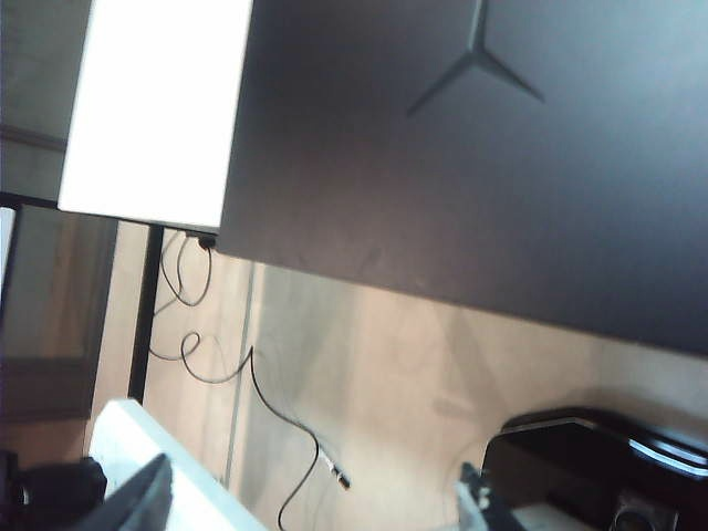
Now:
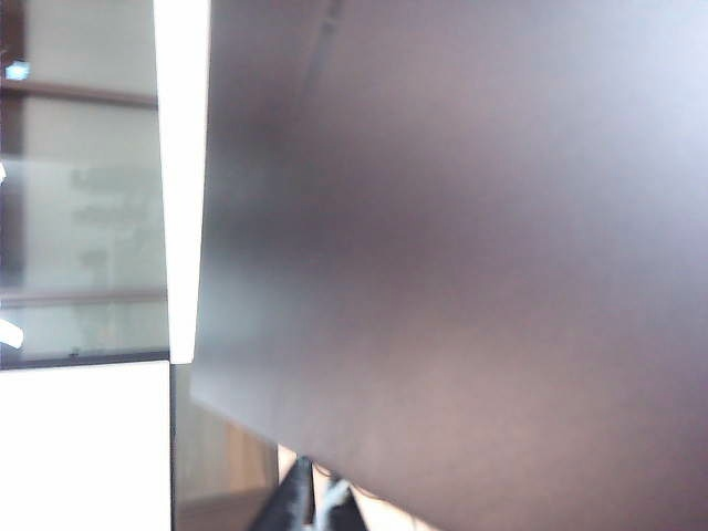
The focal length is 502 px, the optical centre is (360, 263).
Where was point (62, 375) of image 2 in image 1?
out of view
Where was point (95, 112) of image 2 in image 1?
out of view
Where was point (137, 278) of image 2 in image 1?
out of view
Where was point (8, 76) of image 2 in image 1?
out of view
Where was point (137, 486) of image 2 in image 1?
out of view
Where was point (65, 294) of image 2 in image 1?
out of view
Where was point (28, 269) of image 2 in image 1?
out of view
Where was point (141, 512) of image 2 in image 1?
out of view
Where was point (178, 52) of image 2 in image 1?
out of view
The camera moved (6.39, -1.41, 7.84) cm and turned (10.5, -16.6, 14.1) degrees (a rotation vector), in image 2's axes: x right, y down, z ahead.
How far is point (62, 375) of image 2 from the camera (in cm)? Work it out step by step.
In image 1: out of view, so can't triangulate
Depth ~ 111.0 cm
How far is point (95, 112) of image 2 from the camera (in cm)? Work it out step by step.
In image 1: out of view, so can't triangulate
Depth ~ 252.1 cm
